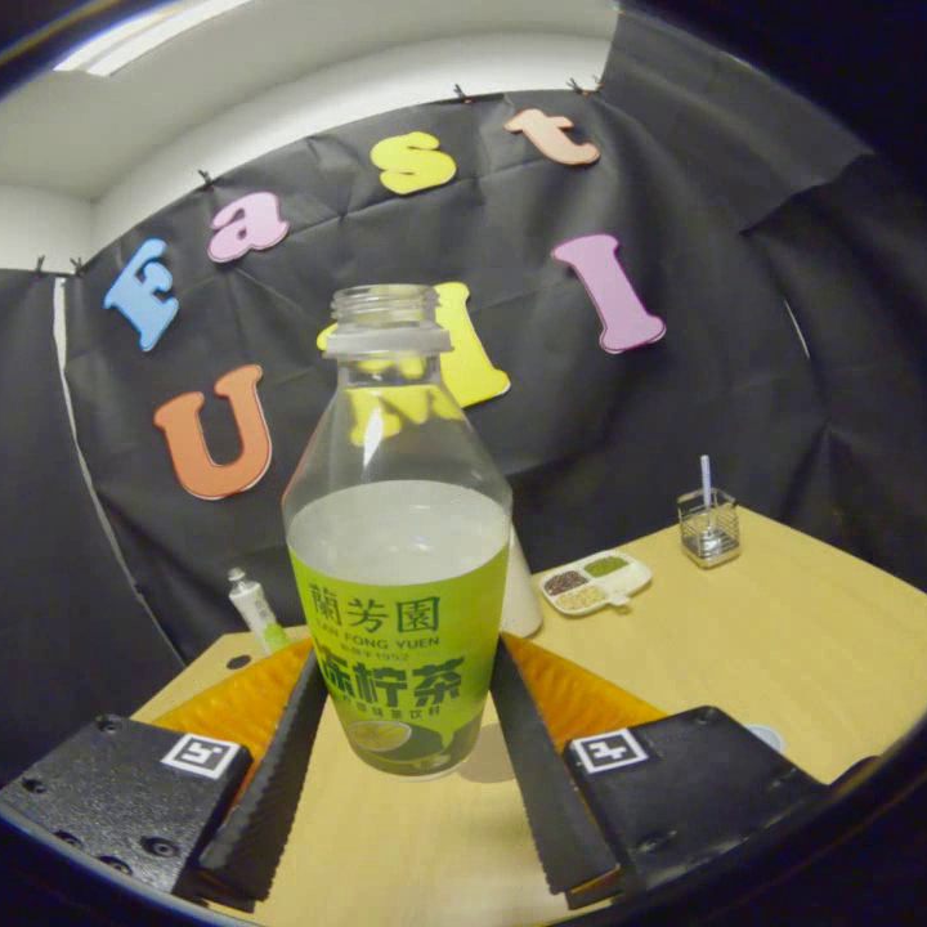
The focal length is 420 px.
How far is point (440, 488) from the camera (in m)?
0.094
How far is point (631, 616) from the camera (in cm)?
45.3
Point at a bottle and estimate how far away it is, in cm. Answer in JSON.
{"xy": [395, 493], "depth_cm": 9.2}
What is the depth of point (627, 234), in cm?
64.8
